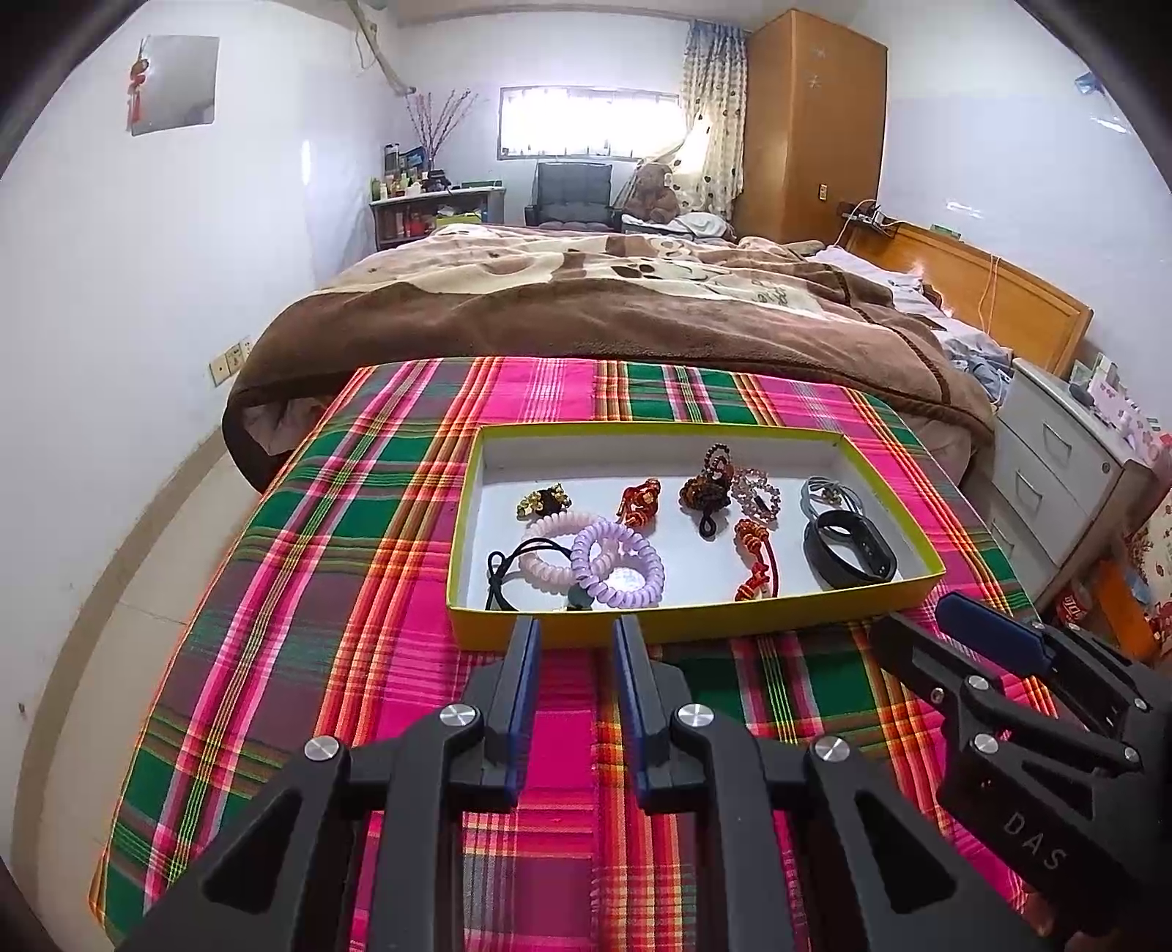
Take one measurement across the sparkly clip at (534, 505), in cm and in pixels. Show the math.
Physical size ≈ 3.2 cm
Edges: (516, 512), (566, 494)
Size in pixels = √((566 - 516)² + (512 - 494)²) = 53 px
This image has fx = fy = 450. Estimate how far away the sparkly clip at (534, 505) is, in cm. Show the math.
Depth = focal length × physical size / size in pixels = 450 × 3.2 / 53 = 27.2 cm
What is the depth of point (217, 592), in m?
0.208
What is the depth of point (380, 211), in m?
2.044
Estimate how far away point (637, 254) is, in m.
1.240
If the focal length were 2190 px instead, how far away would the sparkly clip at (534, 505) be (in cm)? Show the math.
Depth = focal length × physical size / size in pixels = 2190 × 3.2 / 53 = 132.2 cm
